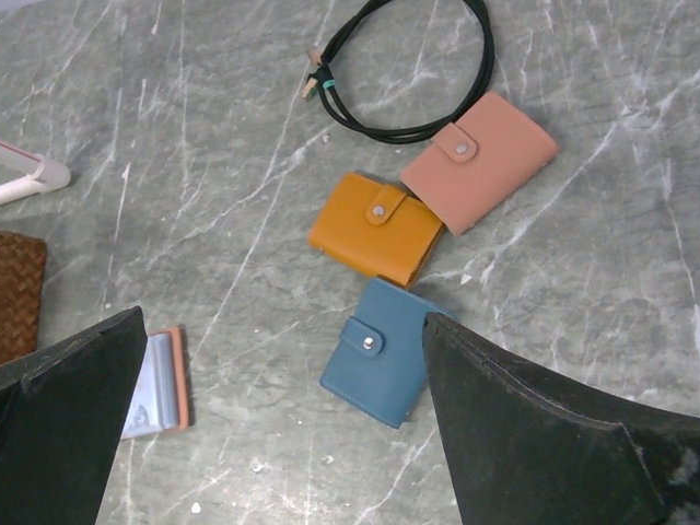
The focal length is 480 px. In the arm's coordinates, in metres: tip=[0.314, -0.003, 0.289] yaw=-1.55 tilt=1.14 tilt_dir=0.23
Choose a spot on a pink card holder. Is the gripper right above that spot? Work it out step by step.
Pink card holder: at (489, 150)
Going straight down, the gripper lands at: (435, 350)
Error right in the picture ≈ 0.057 m
Error up in the picture ≈ 0.159 m
Picture right, in the arm's axes = (cos(yaw), sin(yaw)) = (cos(-1.55), sin(-1.55)) = (0.021, -1.000)
Picture up, in the arm's axes = (-sin(yaw), cos(yaw)) = (1.000, 0.021)
Move = error right × picture right + error up × picture up = 0.057 × (0.021, -1.000) + 0.159 × (1.000, 0.021) = (0.160, -0.054) m
New position = tip + move = (0.314, -0.003) + (0.160, -0.054) = (0.474, -0.057) m
Length of the move = √(0.160² + (-0.054)²) = 0.169 m
Lined up (within 0.02 m)? 0.169 ≥ 0.02, so no
